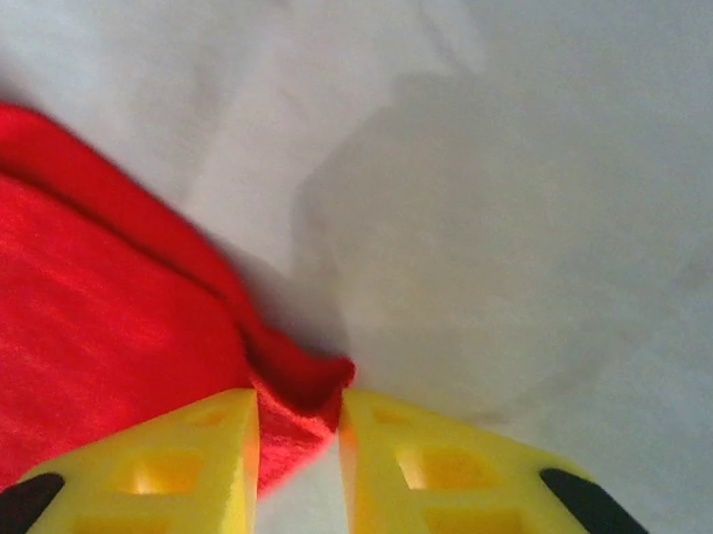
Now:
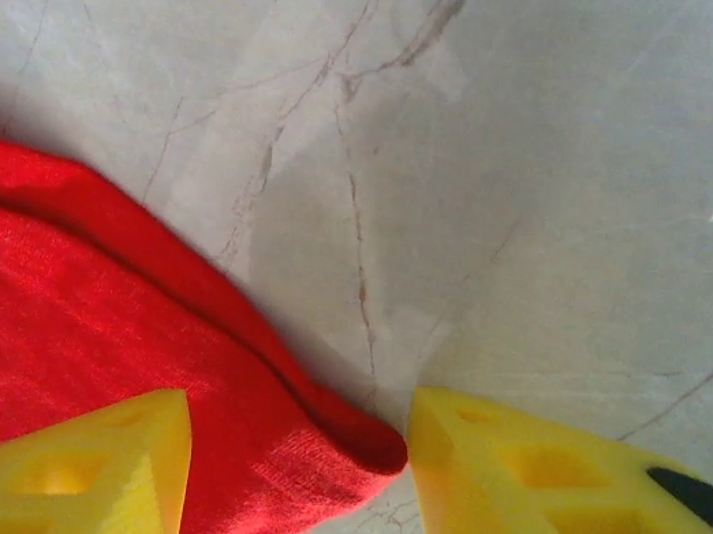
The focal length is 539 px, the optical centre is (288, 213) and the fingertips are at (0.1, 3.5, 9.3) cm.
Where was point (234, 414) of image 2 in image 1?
[201, 363]
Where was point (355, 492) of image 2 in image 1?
[318, 435]
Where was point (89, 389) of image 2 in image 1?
[67, 347]
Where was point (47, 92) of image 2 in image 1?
out of view
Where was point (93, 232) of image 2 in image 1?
[53, 183]
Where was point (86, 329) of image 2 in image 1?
[58, 286]
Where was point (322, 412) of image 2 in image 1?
[277, 357]
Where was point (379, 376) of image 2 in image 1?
[331, 306]
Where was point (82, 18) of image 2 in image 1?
out of view
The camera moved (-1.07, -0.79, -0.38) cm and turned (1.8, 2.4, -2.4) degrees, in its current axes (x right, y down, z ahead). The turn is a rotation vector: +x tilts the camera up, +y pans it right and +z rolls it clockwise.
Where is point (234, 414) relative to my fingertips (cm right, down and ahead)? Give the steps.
In image 1: (201, 363)
Lens distortion: small
Without the rotation = (201, 363) rotated by (-1.8, -2.4, 2.4) degrees = (170, 378)
Disparity in x = 170 - 234 = -64 px
Pixels from centre = 170 - 288 = -118 px
Depth = (focal length * move right - pixels from centre * move ahead) / disparity = (539 * (-1.07) - (-118) * (-0.38)) / (-64) = (-576.73 - 44.84) / (-64) = -621.57 / (-64) = 9.7 cm
Right of the camera = (x - centre x) * depth / focal length = (234 - 288) * 9.7 / 539 = -1.0 cm
Down from the camera = (y - centre y) * depth / focal length = (414 - 213) * 9.7 / 539 = 3.6 cm
Offset = (right, down, depth) - fingertips = (-1.0, 3.6, 9.7) - (0.1, 3.5, 9.3) = (-1.1, 0.1, 0.4) cm
Between the fingers? yes
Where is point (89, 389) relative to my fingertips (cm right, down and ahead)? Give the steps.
In image 1: (67, 347)
Lens distortion: small
Without the rotation = (67, 347) rotated by (-1.8, -2.4, 2.4) degrees = (32, 358)
Disparity in x = 32 - 89 = -57 px
Pixels from centre = 32 - 288 = -256 px
Depth = (focal length * move right - pixels from centre * move ahead) / disparity = (539 * (-1.07) - (-256) * (-0.38)) / (-57) = (-576.73 - 97.28) / (-57) = -674.01 / (-57) = 11.8 cm
Right of the camera = (x - centre x) * depth / focal length = (89 - 288) * 11.8 / 539 = -4.4 cm
Down from the camera = (y - centre y) * depth / focal length = (389 - 213) * 11.8 / 539 = 3.9 cm
Offset = (right, down, depth) - fingertips = (-4.4, 3.9, 11.8) - (0.1, 3.5, 9.3) = (-4.5, 0.4, 2.5) cm
Between the fingers? no
